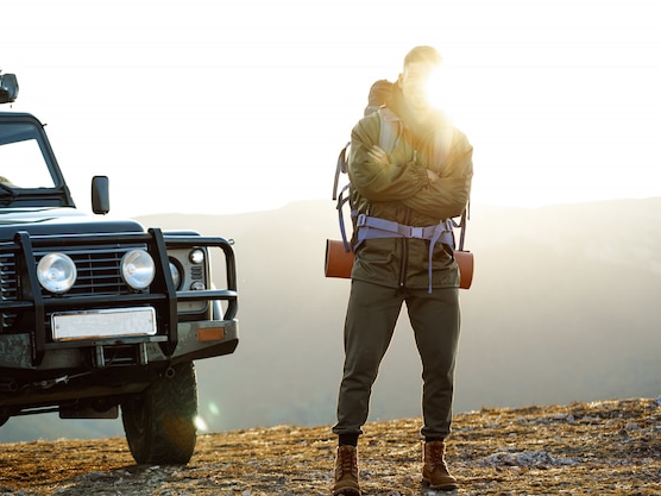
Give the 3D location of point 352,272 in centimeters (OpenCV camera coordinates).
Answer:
(12, 13, 555)

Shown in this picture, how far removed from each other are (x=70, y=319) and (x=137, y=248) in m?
0.67

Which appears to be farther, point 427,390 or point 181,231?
point 181,231

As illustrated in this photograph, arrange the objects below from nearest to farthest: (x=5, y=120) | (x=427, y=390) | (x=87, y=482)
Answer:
(x=427, y=390)
(x=87, y=482)
(x=5, y=120)

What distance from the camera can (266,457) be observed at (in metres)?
7.67

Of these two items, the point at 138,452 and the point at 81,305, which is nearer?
the point at 81,305

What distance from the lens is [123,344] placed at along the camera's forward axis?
20.2ft

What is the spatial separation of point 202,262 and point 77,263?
0.87 m

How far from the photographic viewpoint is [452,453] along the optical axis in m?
7.33

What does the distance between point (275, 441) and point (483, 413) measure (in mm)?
2253

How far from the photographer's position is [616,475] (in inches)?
236

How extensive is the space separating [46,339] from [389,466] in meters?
2.36

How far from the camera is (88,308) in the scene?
608cm

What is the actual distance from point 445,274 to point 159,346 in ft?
6.22

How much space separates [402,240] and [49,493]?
8.97 feet

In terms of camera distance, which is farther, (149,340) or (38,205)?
(38,205)

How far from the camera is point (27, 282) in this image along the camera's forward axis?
5.97 meters

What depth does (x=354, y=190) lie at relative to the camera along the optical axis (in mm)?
5593

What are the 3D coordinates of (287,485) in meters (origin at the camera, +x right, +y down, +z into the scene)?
(-0.26, 1.40, 6.12)

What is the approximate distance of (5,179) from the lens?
767 centimetres

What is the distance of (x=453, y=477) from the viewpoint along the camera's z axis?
19.6 feet

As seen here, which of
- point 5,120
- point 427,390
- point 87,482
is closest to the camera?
point 427,390

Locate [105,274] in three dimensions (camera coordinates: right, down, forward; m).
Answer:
(-1.37, 0.16, 6.33)
